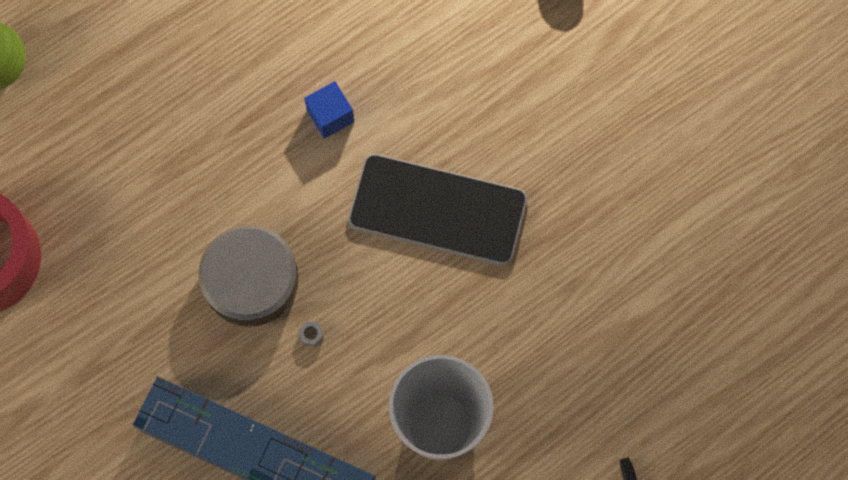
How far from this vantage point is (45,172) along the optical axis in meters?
1.412

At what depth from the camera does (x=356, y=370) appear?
1.362m

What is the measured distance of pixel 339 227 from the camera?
4.587 feet

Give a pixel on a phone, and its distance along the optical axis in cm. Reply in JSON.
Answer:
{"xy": [438, 210], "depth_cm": 139.4}

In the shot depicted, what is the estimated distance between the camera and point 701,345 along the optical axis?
1.369m

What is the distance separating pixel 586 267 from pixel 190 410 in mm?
369

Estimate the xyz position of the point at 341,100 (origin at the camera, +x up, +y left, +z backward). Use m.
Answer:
(0.125, 0.074, -1.397)

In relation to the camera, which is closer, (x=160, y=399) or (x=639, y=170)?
(x=160, y=399)

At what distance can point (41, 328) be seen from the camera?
1.372m

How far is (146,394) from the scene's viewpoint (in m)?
1.356

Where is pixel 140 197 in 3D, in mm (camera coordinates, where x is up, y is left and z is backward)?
(38, 255, -1406)

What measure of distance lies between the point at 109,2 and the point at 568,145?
17.63 inches

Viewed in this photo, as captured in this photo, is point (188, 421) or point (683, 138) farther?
point (683, 138)

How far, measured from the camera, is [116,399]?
4.446 feet

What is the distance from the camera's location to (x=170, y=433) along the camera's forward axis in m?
1.310

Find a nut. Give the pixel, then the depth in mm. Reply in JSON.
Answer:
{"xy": [305, 329], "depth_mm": 1365}

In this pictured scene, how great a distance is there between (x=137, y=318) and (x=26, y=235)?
0.393 ft

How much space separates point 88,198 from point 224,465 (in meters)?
0.282
